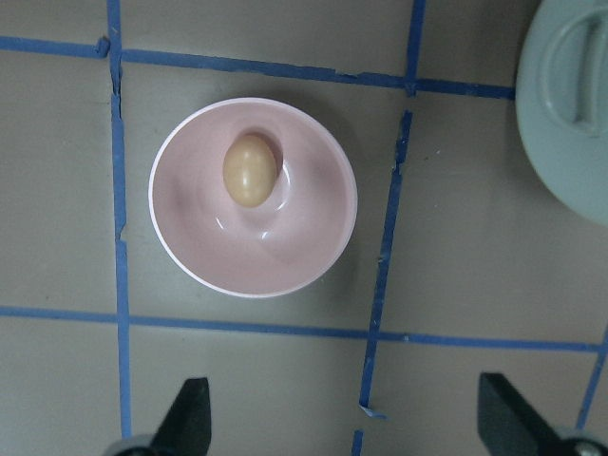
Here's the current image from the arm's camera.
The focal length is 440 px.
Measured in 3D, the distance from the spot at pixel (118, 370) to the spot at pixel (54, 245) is 13.7 cm.
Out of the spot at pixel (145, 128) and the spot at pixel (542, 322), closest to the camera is the spot at pixel (145, 128).
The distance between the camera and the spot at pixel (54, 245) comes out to 39.3 cm.
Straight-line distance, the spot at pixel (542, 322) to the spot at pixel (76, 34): 48.7 cm.
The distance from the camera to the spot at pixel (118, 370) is 43.4 cm.
